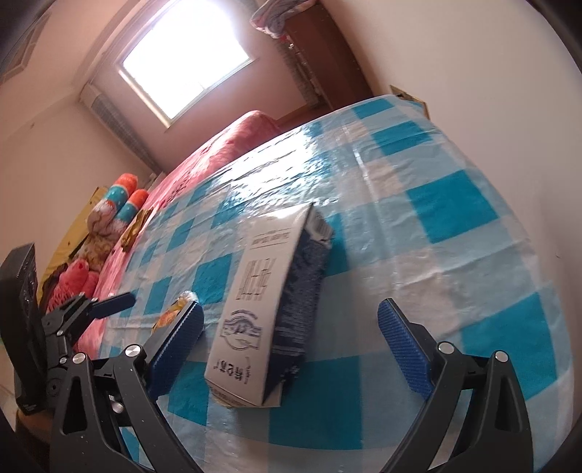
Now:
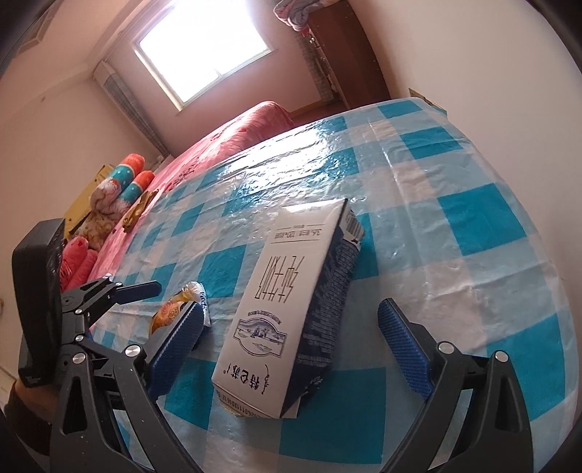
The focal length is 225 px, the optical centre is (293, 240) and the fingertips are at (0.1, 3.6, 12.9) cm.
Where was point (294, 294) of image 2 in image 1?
[268, 292]
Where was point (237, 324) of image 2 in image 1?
[223, 324]
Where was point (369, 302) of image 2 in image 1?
[341, 296]
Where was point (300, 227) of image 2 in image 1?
[273, 232]
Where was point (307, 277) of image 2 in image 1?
[277, 276]
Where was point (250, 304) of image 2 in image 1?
[233, 305]
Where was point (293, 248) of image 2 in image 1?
[267, 251]
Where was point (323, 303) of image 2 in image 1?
[294, 298]
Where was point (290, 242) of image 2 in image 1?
[264, 247]
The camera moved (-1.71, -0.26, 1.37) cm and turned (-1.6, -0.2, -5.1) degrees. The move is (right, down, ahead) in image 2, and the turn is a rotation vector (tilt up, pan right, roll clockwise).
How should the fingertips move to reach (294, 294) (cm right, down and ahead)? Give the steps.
Match in image 1: (268, 292)
Lens distortion: small
Without the rotation = (268, 292) rotated by (1.6, 0.2, 5.1) degrees = (265, 283)
Disparity in x = 265 - 294 = -29 px
Pixels from centre = 265 - 293 = -28 px
Depth = (focal length * move right - pixels from centre * move ahead) / disparity = (225 * (-1.71) - (-28) * 1.37) / (-29) = (-384.75 - (-38.36)) / (-29) = -346.39 / (-29) = 11.9 cm
Right of the camera = (x - centre x) * depth / focal length = (294 - 293) * 11.9 / 225 = 0.1 cm
Down from the camera = (y - centre y) * depth / focal length = (294 - 240) * 11.9 / 225 = 2.9 cm
From the fingertips = (right, down, depth) - fingertips = (0.1, 2.9, 11.9) - (0.1, 3.6, 12.9) = (0.0, -0.7, -1.0) cm
Would the fingertips close on that exact spot? yes
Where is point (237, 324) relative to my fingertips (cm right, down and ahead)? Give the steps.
Match in image 1: (223, 324)
Lens distortion: too large to triangulate
Depth by eye ≈ 12.4 cm
Right of the camera ≈ -3.3 cm
Down from the camera ≈ 5.0 cm
From the fingertips = (right, down, depth) - fingertips = (-3.3, 5.0, 12.4) - (0.1, 3.6, 12.9) = (-3.4, 1.4, -0.5) cm
Would the fingertips close on that exact spot? maybe
